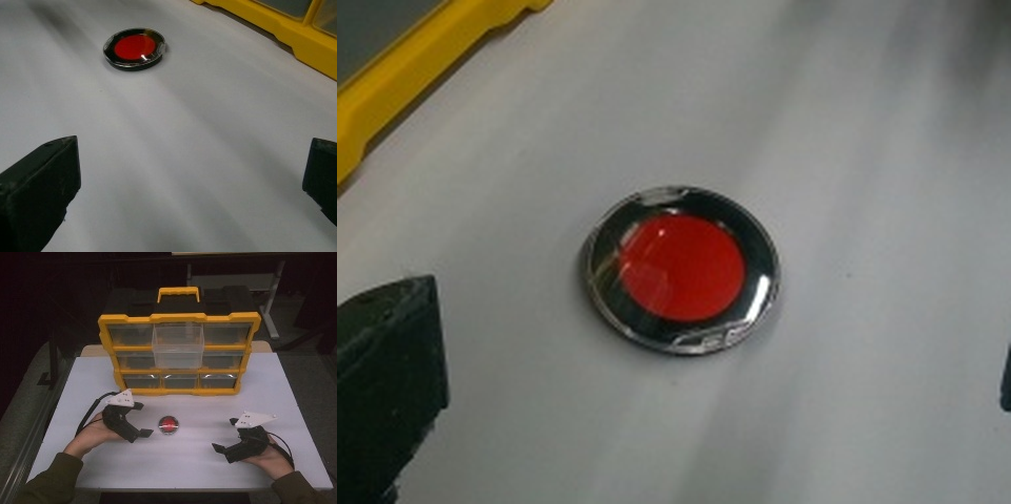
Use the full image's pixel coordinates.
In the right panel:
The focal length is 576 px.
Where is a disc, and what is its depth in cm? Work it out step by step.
Pixel: (684, 270)
Endpoints: (584, 270), (777, 270)
Size in the image = 777 - 584 = 193 px
Physical size ≈ 6.3 cm
Distance = focal length * physical size / size in the image = 576 * 6.3 / 193 = 18.8 cm
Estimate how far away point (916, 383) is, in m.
0.181
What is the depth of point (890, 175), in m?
0.231
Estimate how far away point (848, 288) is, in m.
0.199
